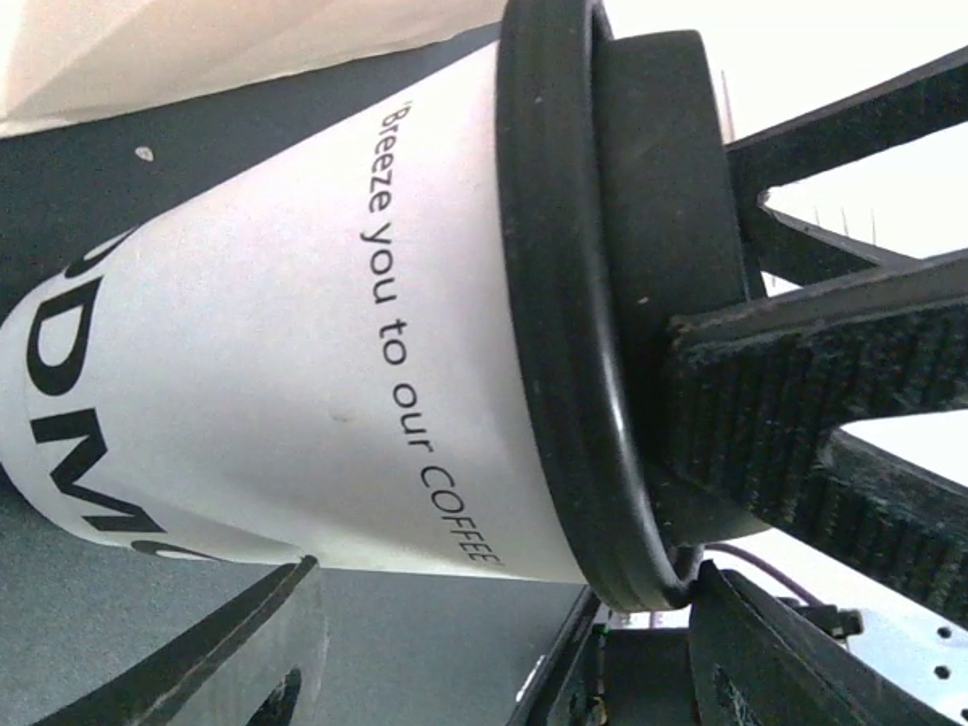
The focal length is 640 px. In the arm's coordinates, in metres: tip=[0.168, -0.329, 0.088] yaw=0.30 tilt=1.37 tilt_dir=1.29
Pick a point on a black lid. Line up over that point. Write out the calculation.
Black lid: pixel (615, 296)
Going straight down, the gripper lands at: (109, 624)
Gap right in the picture: about -0.042 m (as if seen from straight overhead; perspective puts the point's pixel right of the landing spot)
Gap up in the picture: about 0.019 m
Picture right, in the arm's axes = (cos(yaw), sin(yaw)) = (cos(0.30), sin(0.30)) = (0.955, 0.296)
Picture up, in the arm's axes = (-sin(yaw), cos(yaw)) = (-0.296, 0.955)
Move = gap right * picture right + gap up * picture up = -0.042 * (0.955, 0.296) + 0.019 * (-0.296, 0.955) = (-0.046, 0.006) m
New position = tip + move = (0.168, -0.329) + (-0.046, 0.006) = (0.122, -0.323) m
Length of the move = sqrt((-0.046)^2 + 0.006^2) = 0.046 m
Lined up before moving (within 0.02 m)? 0.046 >= 0.02, so no
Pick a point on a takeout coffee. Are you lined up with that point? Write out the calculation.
Takeout coffee: pixel (310, 329)
Going straight down, the gripper lands at: (109, 624)
Gap right in the picture: about -0.046 m (as if seen from straight overhead; perspective puts the point's pixel right of the landing spot)
Gap up in the picture: about 0.021 m
Picture right, in the arm's axes = (cos(yaw), sin(yaw)) = (cos(0.30), sin(0.30)) = (0.955, 0.296)
Picture up, in the arm's axes = (-sin(yaw), cos(yaw)) = (-0.296, 0.955)
Move = gap right * picture right + gap up * picture up = -0.046 * (0.955, 0.296) + 0.021 * (-0.296, 0.955) = (-0.050, 0.006) m
New position = tip + move = (0.168, -0.329) + (-0.050, 0.006) = (0.118, -0.323) m
Length of the move = sqrt((-0.050)^2 + 0.006^2) = 0.050 m
Lined up (within 0.02 m)? 0.050 >= 0.02, so no
